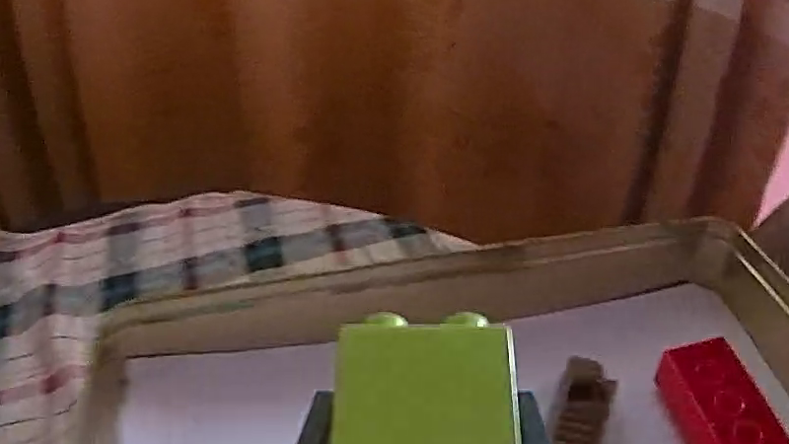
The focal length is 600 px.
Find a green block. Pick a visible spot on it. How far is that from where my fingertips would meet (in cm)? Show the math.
Where the fingertips would meet: at (421, 416), depth ~ 13.1 cm
Green block: at (426, 440), depth ~ 9.2 cm
Forward = object depth - fingertip depth = 9.2 - 13.1 = -3.9 cm
Right of the fingertips ~ 0.1 cm
Down from the fingertips ~ -0.6 cm
Straight-line distance = sqrt(forward**2 + right**2 + down**2) = sqrt((-3.9)**2 + 0.1**2 + (-0.6)**2) = 3.9 cm
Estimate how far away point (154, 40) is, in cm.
46.1
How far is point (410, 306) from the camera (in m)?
0.26
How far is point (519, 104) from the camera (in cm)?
50.6
